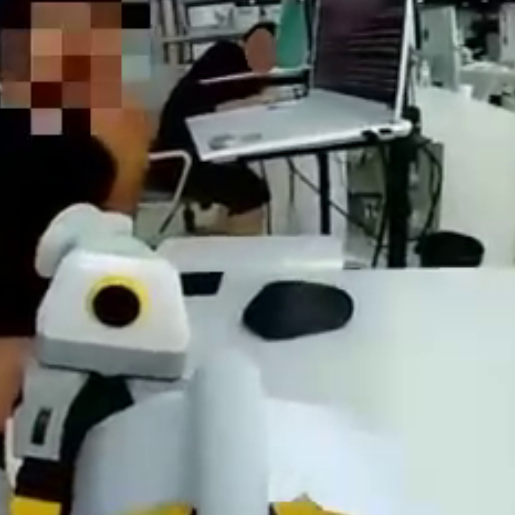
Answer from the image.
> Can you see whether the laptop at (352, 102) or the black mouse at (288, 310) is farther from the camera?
The laptop.
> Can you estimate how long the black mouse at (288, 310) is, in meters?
~0.099 m.
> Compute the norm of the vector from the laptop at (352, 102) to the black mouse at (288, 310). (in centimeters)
~37.2 cm.
